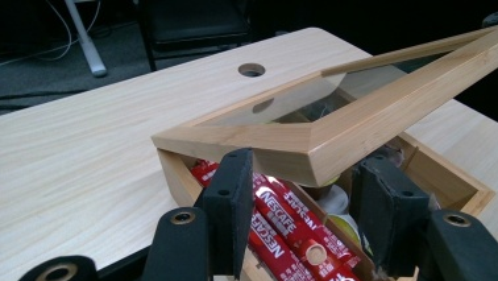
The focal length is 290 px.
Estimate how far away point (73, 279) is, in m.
0.05
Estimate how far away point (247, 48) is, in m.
0.58
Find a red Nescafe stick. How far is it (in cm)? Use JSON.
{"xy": [294, 277], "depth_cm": 20.3}
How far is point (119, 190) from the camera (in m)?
0.32
